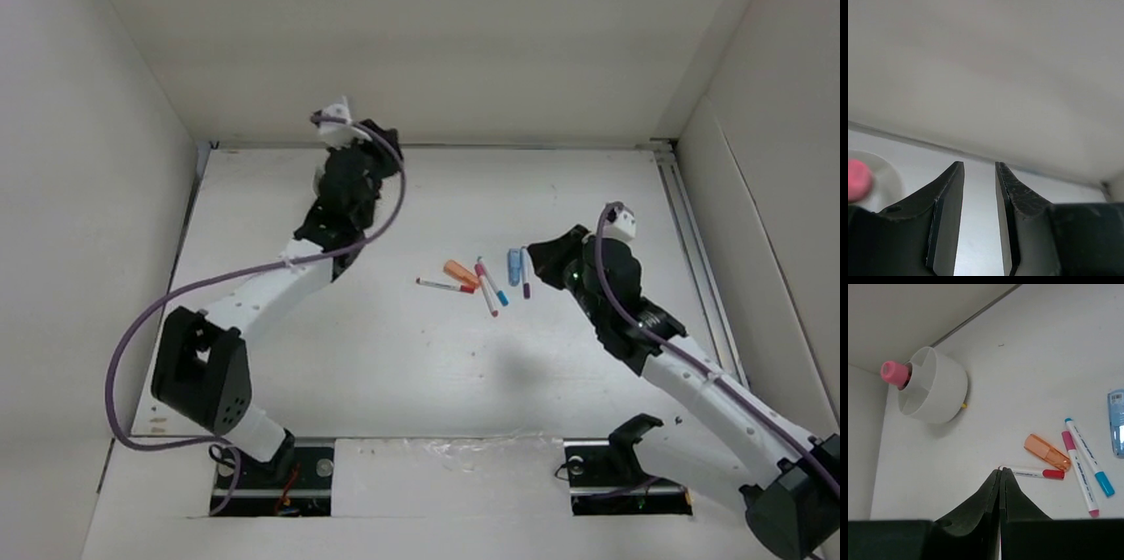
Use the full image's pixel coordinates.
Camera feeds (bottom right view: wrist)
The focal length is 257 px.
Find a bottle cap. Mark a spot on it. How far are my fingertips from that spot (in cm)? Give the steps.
Where the fingertips would meet: pixel (1002, 474), depth ≈ 14.9 cm
Bottle cap: pixel (893, 373), depth ≈ 47.5 cm
Forward = object depth - fingertip depth = 47.5 - 14.9 = 32.6 cm
Right of the fingertips ≈ -21.5 cm
Down from the fingertips ≈ -14.7 cm
Distance = √(forward² + right² + down²) = √(32.6² + (-21.5)² + (-14.7)²) = 41.7 cm
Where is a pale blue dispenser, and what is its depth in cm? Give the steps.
Pixel: (1119, 422)
Edge pixels: (1118, 390), (1123, 457)
Span in the image = √((1123 - 1118)² + (457 - 390)²) = 67 px
Real span ≈ 8.8 cm
Depth = focal length · real span / span in the image = 257 · 8.8 / 67 = 33.8 cm
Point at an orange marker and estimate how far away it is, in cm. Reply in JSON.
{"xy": [1047, 452], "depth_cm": 38.0}
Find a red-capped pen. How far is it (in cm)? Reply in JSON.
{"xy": [1033, 472], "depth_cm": 39.9}
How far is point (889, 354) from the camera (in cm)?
79.4
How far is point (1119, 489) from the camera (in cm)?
31.2
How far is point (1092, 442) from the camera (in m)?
0.349
